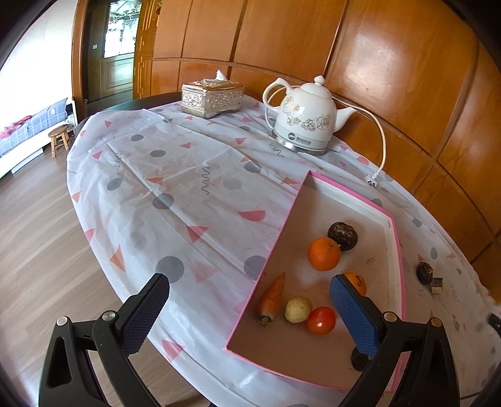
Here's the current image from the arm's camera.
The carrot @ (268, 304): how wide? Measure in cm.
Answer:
Roughly 1.8 cm.
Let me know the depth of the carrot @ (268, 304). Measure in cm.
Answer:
Roughly 15.9 cm.
